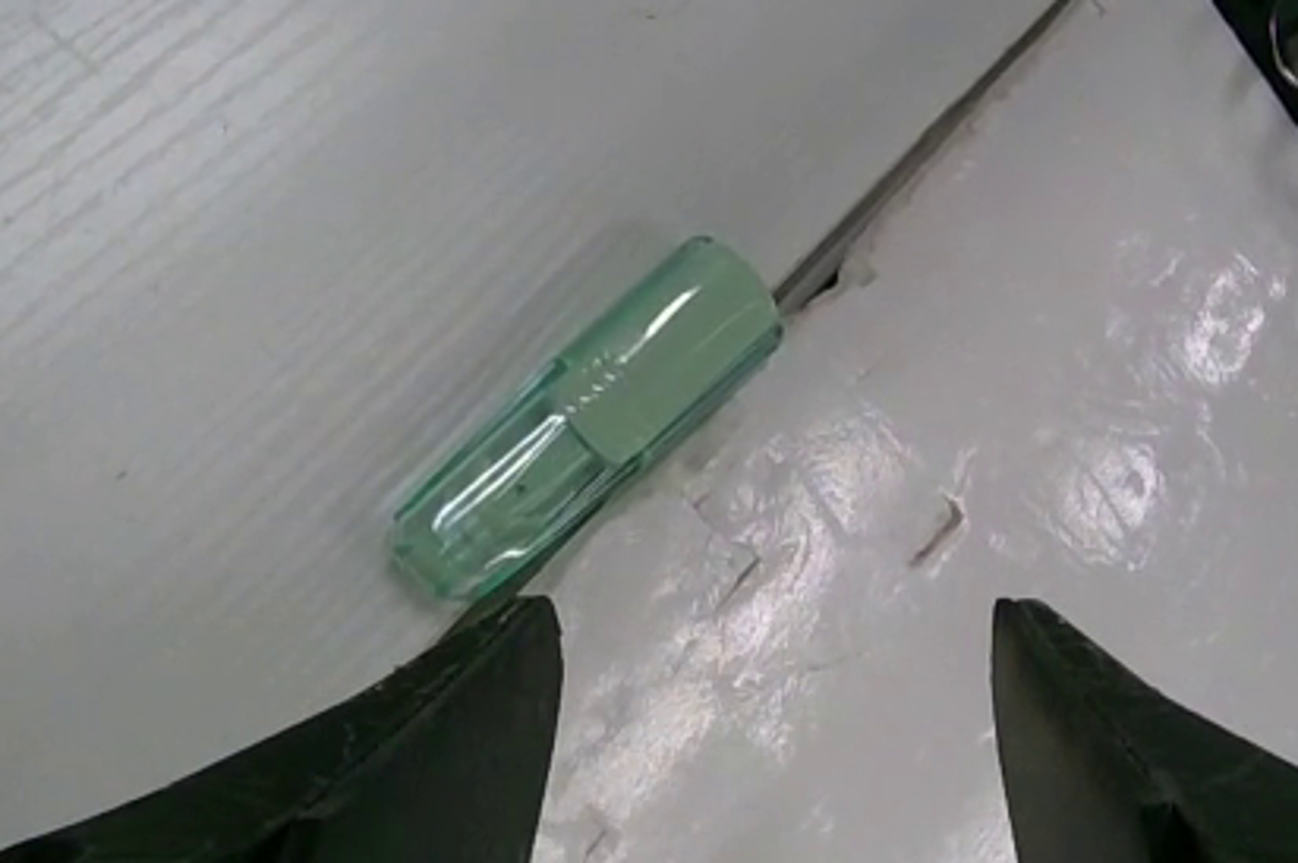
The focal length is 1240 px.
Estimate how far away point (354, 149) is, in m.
0.211
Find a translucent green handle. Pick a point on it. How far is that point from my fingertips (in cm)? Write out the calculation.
Where the fingertips would meet: pixel (766, 624), depth ≈ 14.9 cm
Translucent green handle: pixel (691, 332), depth ≈ 22.6 cm
Ahead = object depth − fingertip depth = 22.6 − 14.9 = 7.7 cm
Right of the fingertips ≈ -1.7 cm
Down from the fingertips ≈ -4.5 cm
Distance = √(ahead² + right² + down²) = √(7.7² + (-1.7)² + (-4.5)²) = 9.1 cm
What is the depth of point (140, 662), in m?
0.186
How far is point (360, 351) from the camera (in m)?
0.208
